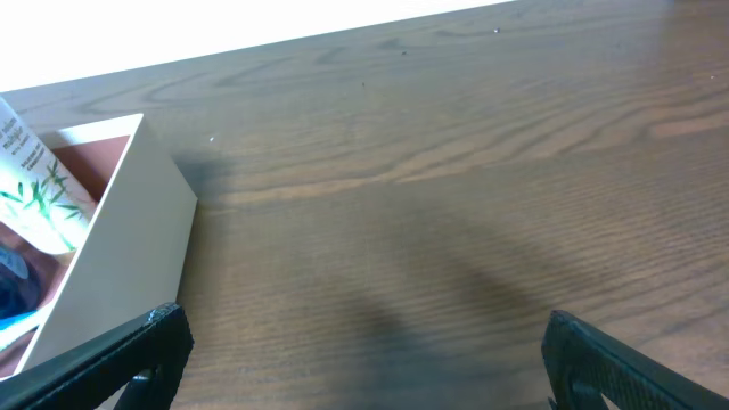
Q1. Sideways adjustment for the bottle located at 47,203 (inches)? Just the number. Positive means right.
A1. -8.4

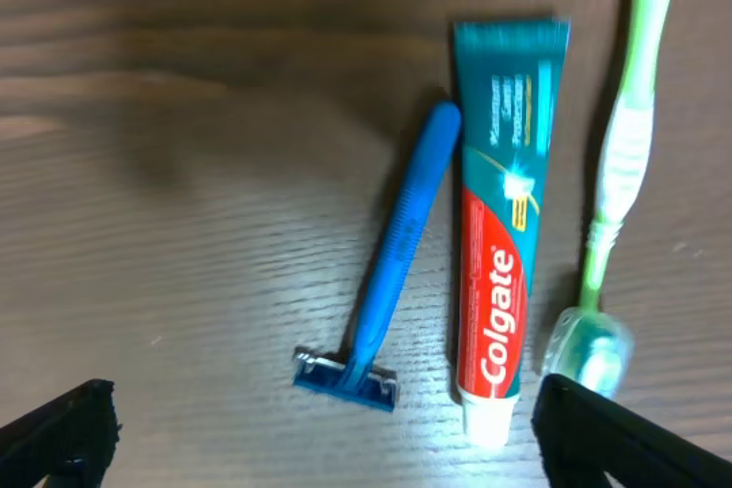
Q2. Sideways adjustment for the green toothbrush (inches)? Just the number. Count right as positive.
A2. +3.7

